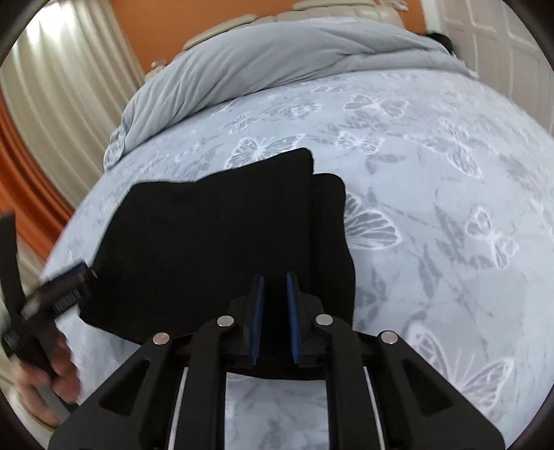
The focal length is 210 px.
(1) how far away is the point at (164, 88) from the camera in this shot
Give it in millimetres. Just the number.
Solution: 598
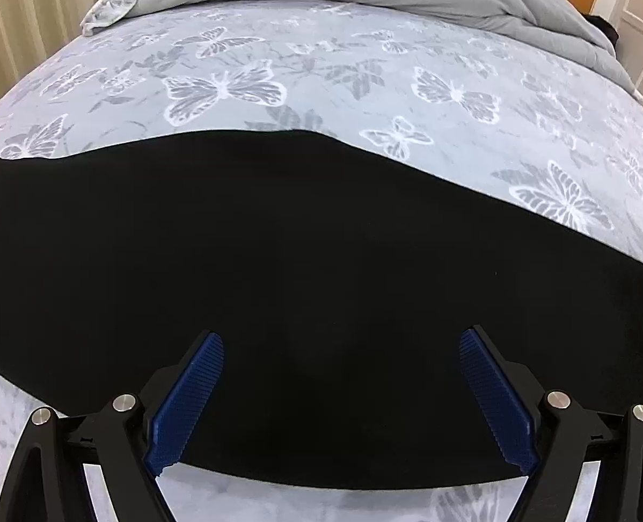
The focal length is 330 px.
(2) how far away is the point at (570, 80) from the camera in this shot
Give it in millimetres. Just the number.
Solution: 535
